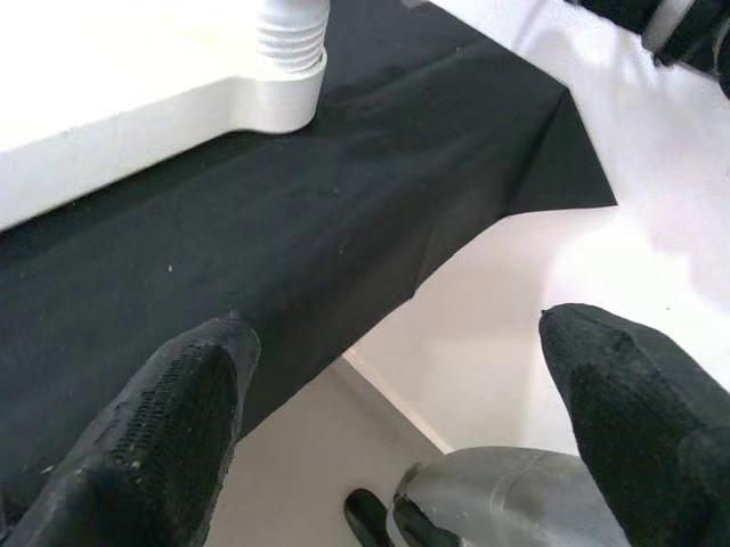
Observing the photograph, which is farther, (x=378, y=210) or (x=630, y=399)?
(x=378, y=210)

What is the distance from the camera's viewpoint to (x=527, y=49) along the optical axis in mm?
406

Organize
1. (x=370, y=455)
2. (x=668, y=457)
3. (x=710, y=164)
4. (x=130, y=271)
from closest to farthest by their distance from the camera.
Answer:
(x=668, y=457) → (x=130, y=271) → (x=710, y=164) → (x=370, y=455)

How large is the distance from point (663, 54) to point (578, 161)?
19.6cm

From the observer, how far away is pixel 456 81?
0.377 metres

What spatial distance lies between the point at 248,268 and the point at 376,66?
0.716 ft

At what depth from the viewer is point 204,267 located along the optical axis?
224mm

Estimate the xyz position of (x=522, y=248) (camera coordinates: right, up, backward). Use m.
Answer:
(0.172, 0.029, -0.518)

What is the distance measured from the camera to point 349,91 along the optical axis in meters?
0.331

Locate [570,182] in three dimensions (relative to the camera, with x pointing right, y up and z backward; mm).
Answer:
(188, 86, -431)

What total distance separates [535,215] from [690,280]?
0.499ft

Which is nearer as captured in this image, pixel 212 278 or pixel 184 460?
pixel 184 460

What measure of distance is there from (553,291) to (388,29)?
0.326 meters

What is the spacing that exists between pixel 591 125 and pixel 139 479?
17.30 inches

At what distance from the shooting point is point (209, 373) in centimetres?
7.9

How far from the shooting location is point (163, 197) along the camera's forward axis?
0.793 feet

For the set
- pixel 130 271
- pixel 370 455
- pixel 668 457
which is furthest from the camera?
pixel 370 455

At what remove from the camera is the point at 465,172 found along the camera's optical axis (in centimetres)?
32.9

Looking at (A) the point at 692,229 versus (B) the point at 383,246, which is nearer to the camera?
(B) the point at 383,246

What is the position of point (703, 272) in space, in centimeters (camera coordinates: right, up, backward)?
(30.2, 0.2, -41.5)

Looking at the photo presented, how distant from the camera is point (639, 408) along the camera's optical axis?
0.070 meters

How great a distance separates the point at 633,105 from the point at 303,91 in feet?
0.917

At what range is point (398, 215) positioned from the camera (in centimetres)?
28.6
